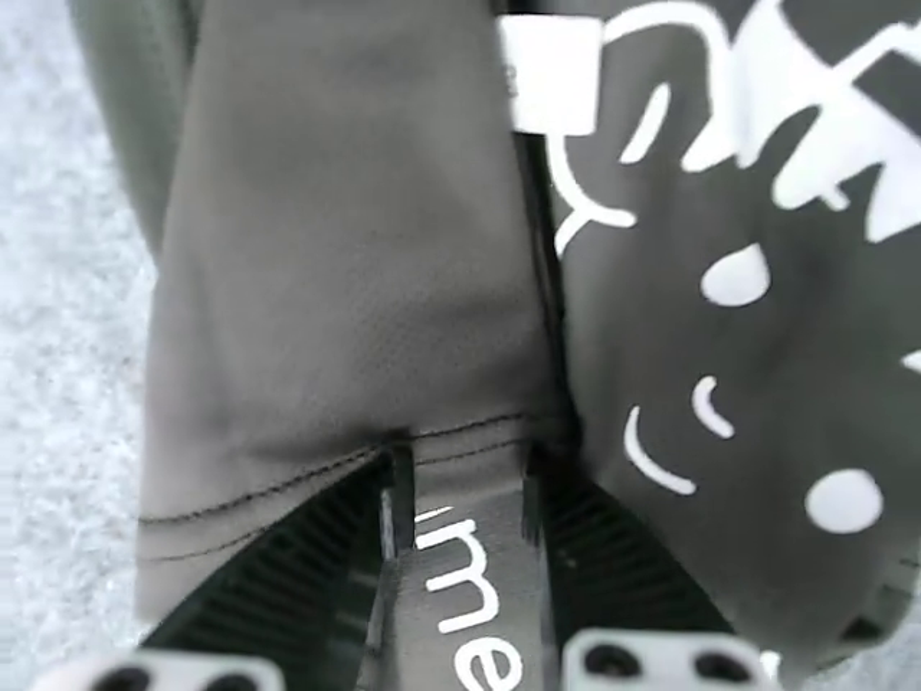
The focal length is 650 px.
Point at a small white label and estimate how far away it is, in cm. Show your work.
Location: (551, 75)
Opposite edges: (508, 74), (597, 74)
Apparent size = 597 - 508 = 89 px
True size: about 1.3 cm
Distance from the camera = focal length * true size / apparent size = 650 * 1.3 / 89 = 9.5 cm
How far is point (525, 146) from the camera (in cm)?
10.6
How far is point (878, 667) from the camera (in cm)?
16.0
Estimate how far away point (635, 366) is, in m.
0.117
